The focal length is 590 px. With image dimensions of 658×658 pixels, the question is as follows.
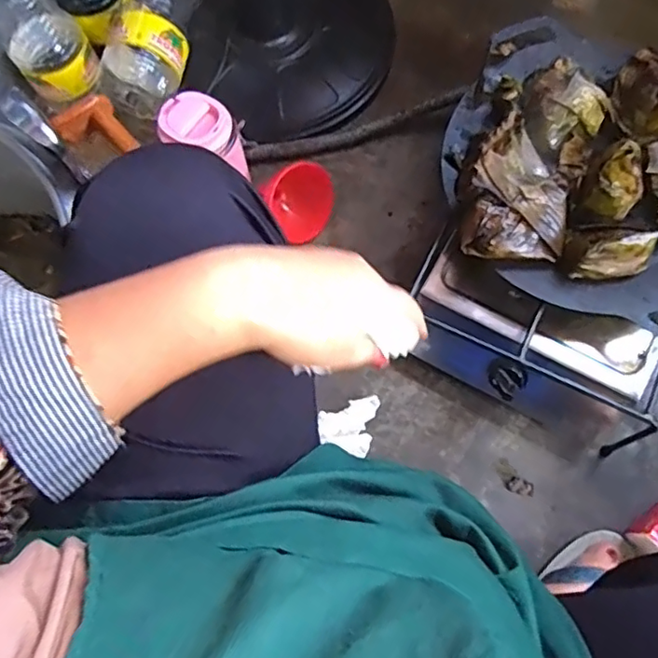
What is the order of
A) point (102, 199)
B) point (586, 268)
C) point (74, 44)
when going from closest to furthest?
point (102, 199) → point (586, 268) → point (74, 44)

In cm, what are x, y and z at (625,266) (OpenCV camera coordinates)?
(31.8, -6.7, 62.0)

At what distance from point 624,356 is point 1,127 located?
26.99 inches

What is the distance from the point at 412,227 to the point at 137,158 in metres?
0.52

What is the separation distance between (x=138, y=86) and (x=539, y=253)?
1.949 feet

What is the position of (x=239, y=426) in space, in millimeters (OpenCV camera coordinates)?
(-61, 68, 410)

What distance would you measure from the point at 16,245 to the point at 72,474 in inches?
21.71

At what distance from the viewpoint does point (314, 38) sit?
903 millimetres

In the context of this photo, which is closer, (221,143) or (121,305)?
(121,305)

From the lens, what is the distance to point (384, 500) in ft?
1.38

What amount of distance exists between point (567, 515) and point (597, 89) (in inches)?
19.83

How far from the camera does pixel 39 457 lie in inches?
11.83

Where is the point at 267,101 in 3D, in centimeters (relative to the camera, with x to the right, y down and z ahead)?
(-8.9, -33.4, 88.7)

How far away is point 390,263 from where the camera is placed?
84.4 centimetres

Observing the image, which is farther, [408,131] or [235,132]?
[408,131]

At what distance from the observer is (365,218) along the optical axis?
85.7 cm

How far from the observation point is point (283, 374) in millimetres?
425

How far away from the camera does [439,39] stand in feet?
3.05

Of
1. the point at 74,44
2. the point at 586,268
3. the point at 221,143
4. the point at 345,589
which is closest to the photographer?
the point at 345,589

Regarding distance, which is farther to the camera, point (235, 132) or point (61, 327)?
point (235, 132)

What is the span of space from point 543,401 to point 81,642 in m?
0.70

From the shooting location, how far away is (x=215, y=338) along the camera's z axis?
1.006ft

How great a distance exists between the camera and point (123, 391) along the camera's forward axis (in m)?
0.31
